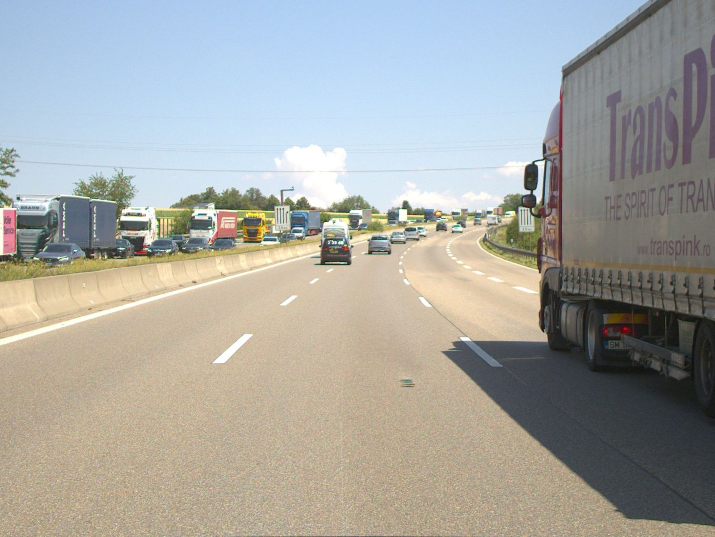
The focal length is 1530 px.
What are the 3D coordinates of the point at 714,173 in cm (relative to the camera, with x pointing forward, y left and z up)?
(1339, -311, 82)

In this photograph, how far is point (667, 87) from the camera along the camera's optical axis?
15.4m

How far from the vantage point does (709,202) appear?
13525 millimetres

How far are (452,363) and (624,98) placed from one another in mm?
4275

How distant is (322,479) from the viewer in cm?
1008

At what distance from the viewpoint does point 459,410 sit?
14355mm

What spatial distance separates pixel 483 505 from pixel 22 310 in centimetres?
1893

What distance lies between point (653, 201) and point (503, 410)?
3130 mm

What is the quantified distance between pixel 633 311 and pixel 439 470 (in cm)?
775

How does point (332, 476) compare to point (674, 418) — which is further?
point (674, 418)

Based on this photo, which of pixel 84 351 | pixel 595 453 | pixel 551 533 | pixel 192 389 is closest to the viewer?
pixel 551 533

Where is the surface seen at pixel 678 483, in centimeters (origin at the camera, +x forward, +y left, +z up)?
(1020, -213, -141)

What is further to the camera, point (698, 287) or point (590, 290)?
point (590, 290)

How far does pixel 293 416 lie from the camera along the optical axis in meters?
13.6

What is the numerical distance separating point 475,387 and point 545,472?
241 inches

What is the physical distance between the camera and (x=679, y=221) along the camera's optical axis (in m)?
14.7

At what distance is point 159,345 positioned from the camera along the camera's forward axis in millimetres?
22643

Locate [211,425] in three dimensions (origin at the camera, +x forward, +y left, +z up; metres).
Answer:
(12.91, 1.23, -1.31)

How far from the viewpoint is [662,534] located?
8.28 metres

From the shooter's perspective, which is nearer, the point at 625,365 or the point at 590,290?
the point at 625,365

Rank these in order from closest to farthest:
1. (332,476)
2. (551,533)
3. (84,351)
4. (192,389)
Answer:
(551,533) → (332,476) → (192,389) → (84,351)

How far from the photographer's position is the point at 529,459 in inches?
437

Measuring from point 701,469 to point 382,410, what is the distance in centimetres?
417
